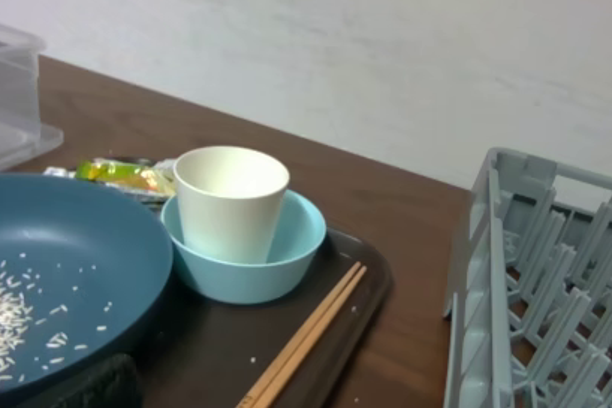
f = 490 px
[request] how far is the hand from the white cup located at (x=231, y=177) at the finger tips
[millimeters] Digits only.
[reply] 281
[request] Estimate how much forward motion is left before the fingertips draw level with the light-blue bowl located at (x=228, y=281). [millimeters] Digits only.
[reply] 209
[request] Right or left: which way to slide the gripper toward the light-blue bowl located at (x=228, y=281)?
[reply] left
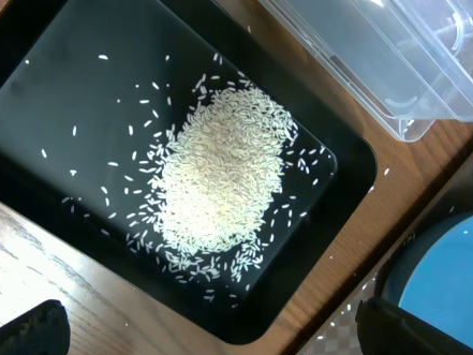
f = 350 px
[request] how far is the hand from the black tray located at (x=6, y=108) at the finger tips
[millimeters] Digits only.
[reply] 227
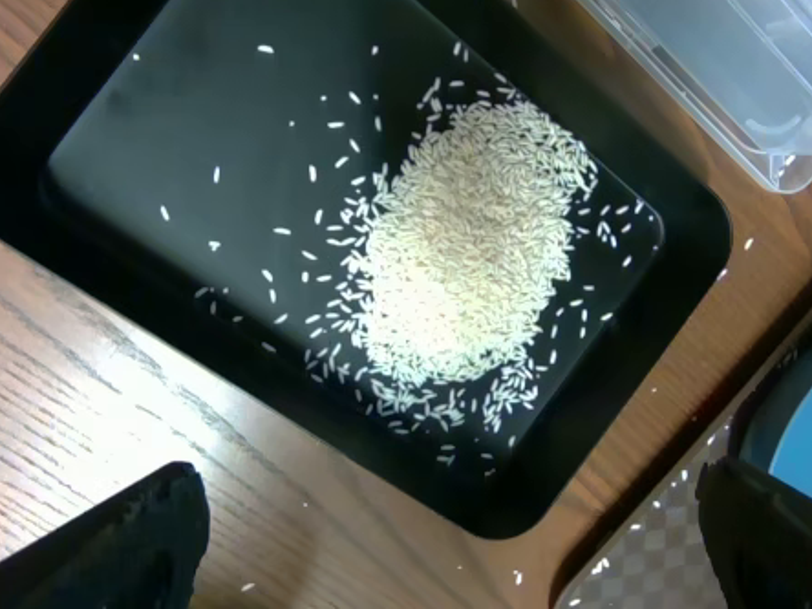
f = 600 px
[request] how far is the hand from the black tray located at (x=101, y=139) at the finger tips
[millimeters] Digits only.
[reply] 227
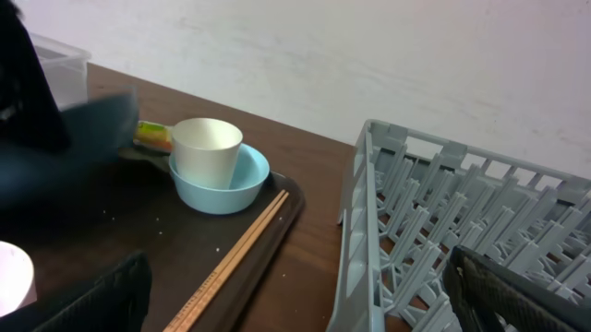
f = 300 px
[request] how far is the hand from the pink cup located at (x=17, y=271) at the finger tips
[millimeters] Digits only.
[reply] 162
